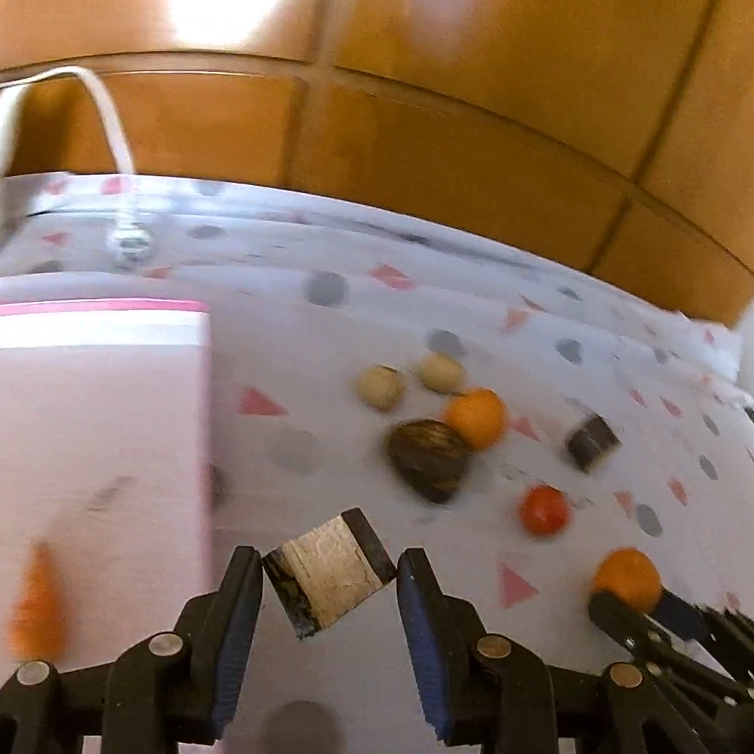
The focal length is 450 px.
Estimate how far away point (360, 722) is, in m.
0.149
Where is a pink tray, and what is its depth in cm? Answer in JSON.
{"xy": [59, 423], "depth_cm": 20.1}
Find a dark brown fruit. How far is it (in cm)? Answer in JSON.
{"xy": [426, 453], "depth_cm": 22.2}
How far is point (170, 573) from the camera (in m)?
0.170
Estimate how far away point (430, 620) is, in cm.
8.4
